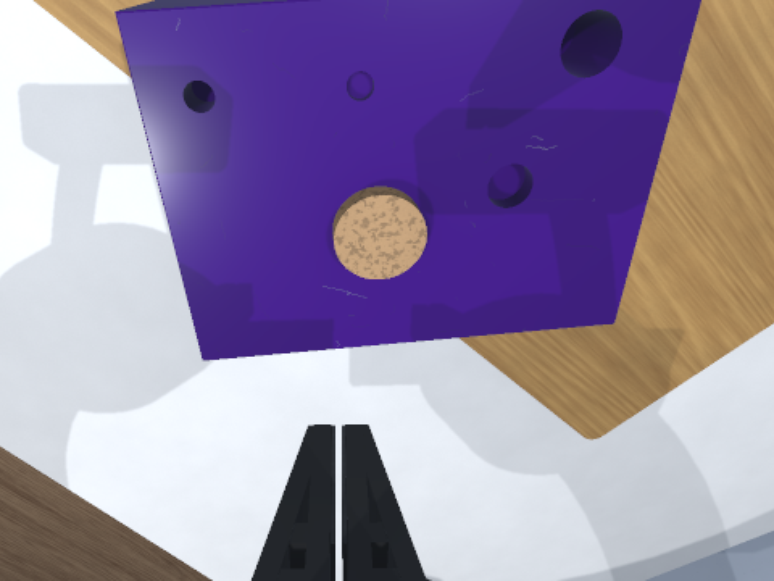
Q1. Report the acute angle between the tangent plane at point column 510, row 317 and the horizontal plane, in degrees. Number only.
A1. 0

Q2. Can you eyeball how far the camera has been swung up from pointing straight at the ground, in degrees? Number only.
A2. 33

